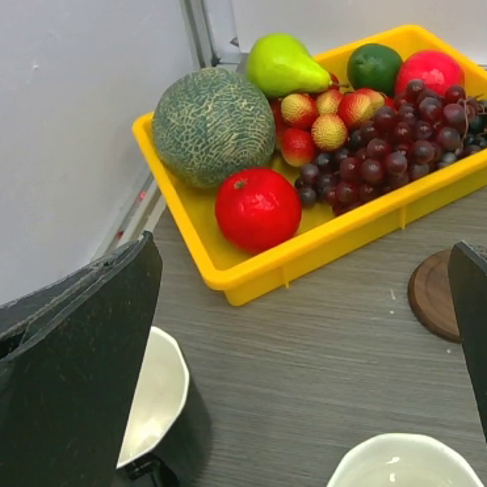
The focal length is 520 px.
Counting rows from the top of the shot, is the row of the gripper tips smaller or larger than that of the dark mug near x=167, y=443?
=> smaller
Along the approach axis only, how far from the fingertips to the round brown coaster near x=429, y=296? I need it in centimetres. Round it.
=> 13 centimetres
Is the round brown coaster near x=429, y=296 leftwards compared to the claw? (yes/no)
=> no
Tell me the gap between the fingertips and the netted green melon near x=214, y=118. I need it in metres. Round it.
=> 0.34 metres
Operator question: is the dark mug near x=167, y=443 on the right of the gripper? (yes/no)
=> no
